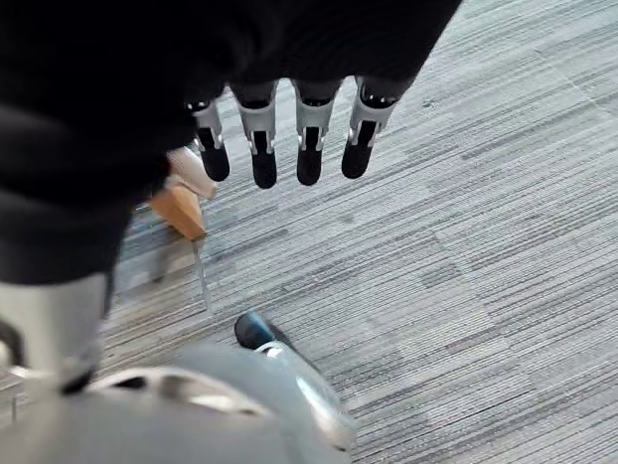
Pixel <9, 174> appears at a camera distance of 2.5 inches.
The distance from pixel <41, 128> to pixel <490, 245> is 23.7 inches.
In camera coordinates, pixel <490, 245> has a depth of 21.2 inches.
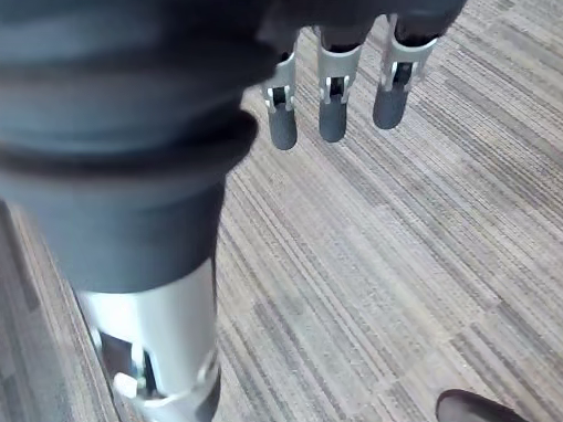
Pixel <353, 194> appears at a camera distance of 23.0 inches.
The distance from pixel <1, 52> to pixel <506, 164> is 23.9 inches.
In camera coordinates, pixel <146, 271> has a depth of 2.9 inches.
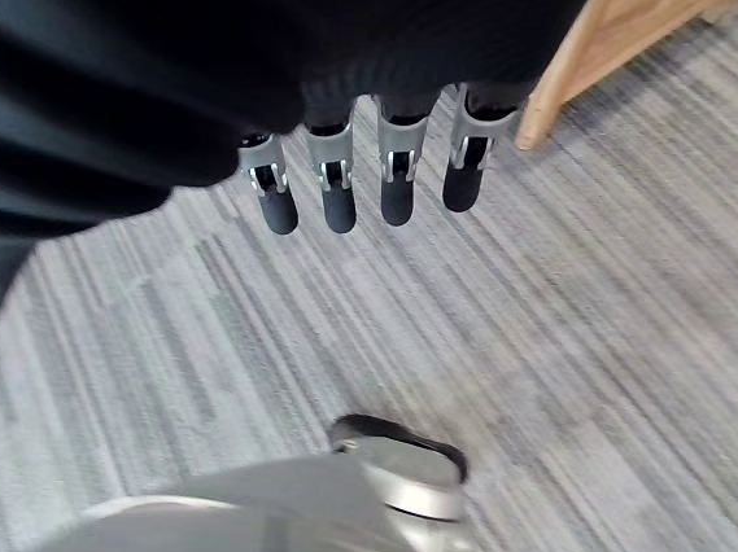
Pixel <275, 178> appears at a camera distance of 6.4 inches.
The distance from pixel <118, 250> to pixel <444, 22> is 27.8 inches.
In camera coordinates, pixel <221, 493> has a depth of 8.7 inches.
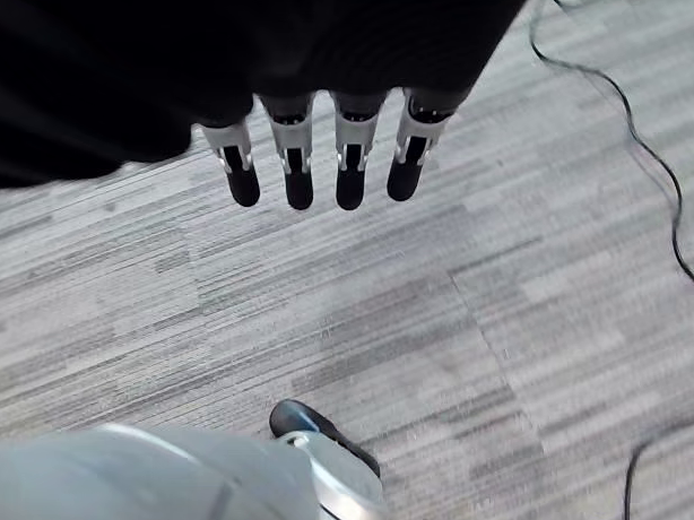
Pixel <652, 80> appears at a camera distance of 28.2 inches.
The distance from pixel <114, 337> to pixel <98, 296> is 3.4 inches.
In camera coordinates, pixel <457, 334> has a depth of 21.8 inches.
